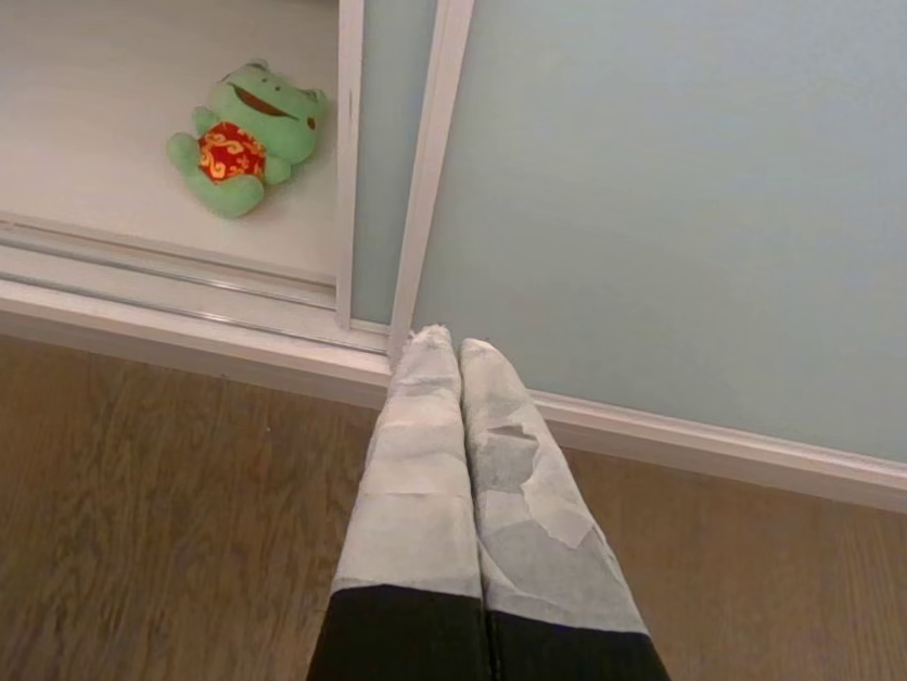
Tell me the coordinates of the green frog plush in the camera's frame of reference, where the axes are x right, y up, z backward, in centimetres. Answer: (-14.2, 28.8, -74.7)
